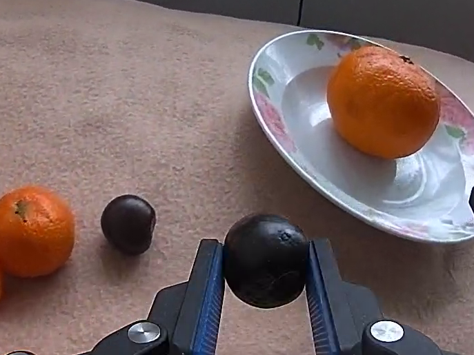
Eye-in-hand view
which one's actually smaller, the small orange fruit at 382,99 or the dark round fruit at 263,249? The dark round fruit
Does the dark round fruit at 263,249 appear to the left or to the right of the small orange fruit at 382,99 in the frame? Left
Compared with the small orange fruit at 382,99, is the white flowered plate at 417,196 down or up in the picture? Down
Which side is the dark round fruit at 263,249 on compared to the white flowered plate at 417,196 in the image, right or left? Left
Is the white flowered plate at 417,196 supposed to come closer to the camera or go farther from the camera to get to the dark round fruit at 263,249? Closer
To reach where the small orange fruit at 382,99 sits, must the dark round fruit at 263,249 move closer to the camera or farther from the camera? Farther
